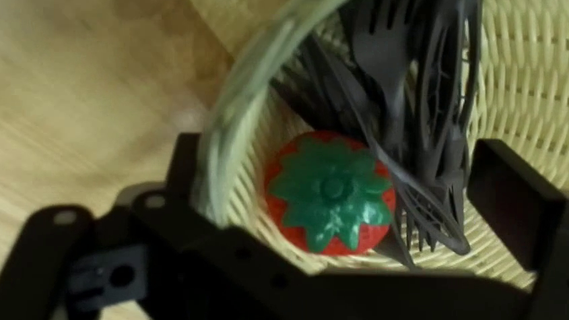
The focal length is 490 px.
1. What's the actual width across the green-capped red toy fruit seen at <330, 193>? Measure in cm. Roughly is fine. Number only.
4
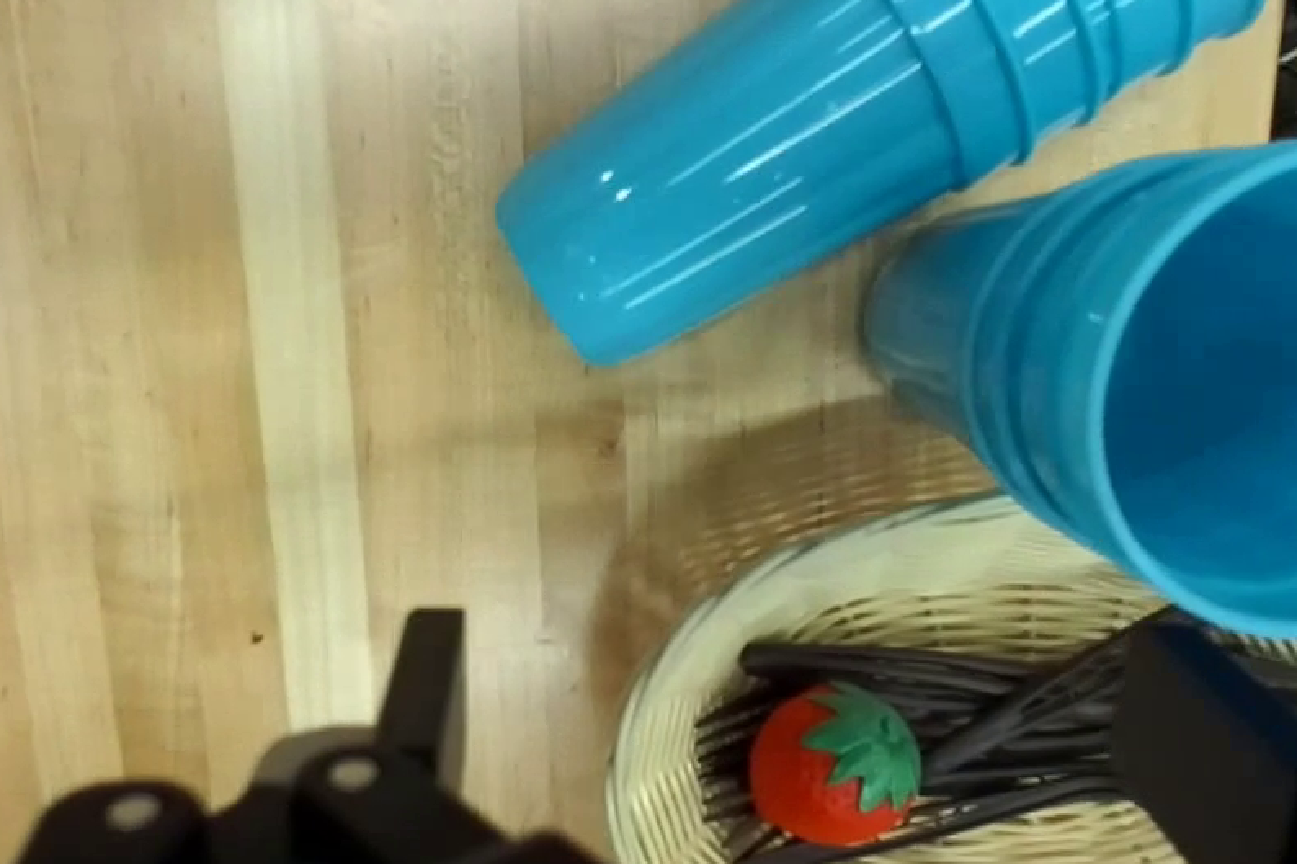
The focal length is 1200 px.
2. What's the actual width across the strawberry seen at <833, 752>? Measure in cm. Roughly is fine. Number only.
4
